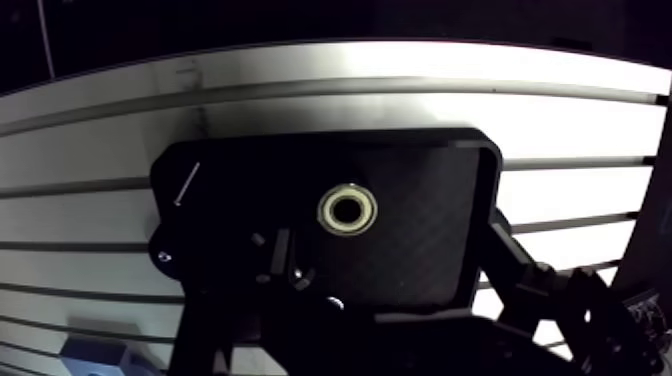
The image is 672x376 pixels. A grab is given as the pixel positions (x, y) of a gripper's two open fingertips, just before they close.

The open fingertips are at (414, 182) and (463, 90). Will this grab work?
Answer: Yes

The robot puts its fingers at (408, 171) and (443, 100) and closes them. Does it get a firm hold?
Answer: Yes

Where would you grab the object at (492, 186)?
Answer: [[411, 165], [442, 107]]

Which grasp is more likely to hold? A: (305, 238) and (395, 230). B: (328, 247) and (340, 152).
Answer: B

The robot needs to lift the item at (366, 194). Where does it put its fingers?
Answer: [[299, 211], [392, 197]]

